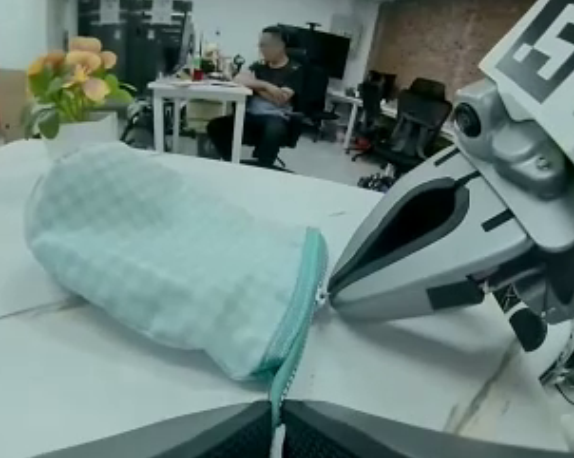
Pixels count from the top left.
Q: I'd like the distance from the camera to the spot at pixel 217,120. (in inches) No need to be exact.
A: Looking through the camera, the spot at pixel 217,120 is about 74 inches away.
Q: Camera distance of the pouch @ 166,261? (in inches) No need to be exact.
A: The camera sees the pouch @ 166,261 at a depth of 6 inches.
